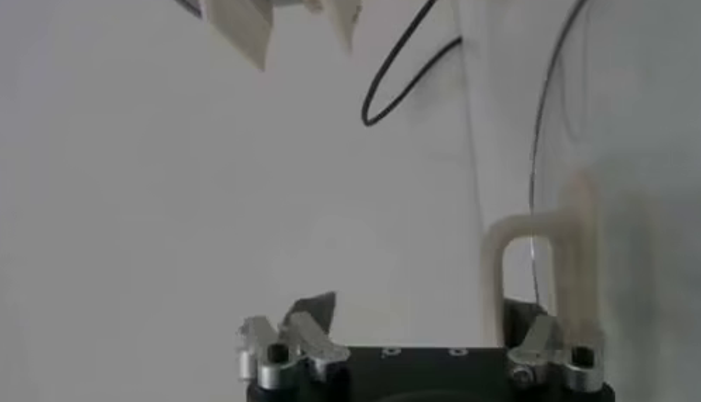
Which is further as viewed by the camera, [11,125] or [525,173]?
[11,125]

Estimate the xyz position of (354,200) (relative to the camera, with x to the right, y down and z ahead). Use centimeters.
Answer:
(0.6, -0.1, 55.7)

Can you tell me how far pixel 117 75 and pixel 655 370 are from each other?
0.635m

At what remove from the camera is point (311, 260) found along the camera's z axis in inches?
22.25

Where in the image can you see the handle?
(538, 238)

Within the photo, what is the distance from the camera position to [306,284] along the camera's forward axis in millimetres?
566

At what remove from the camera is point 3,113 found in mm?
625

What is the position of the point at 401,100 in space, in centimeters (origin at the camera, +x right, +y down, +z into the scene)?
(6.3, -12.1, 55.1)

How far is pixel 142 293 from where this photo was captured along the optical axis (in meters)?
0.597

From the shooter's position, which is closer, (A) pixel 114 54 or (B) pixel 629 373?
(B) pixel 629 373

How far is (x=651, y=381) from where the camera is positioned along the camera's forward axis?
0.587ft

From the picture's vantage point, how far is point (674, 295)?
0.157 metres

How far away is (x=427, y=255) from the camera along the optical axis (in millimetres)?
547

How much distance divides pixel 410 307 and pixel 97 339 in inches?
15.36

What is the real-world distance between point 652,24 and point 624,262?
106 mm

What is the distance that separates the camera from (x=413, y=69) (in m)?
0.556

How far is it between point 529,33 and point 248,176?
37.7cm
